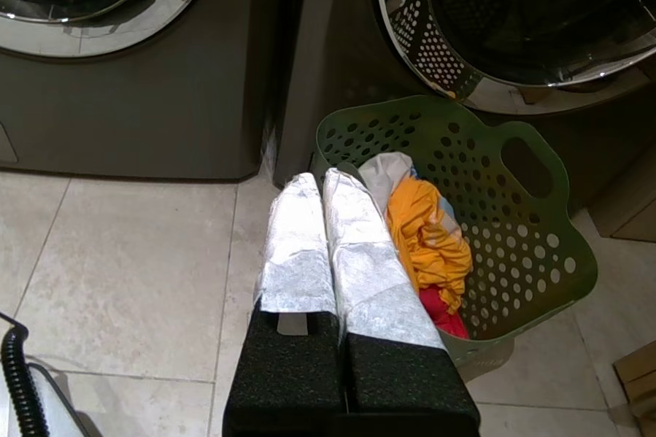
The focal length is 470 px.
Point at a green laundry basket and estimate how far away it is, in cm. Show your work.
Position in the image: (534, 272)
Edges: (387, 101), (548, 316)
Size in pixels = sqrt((548 - 387)^2 + (316 - 101)^2) = 269 px
Actual size ≈ 38.6 cm
Distance from the camera = focal length * actual size / size in pixels = 470 * 38.6 / 269 = 67.4 cm
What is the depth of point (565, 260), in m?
0.645
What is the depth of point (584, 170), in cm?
88.8
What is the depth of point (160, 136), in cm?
83.7
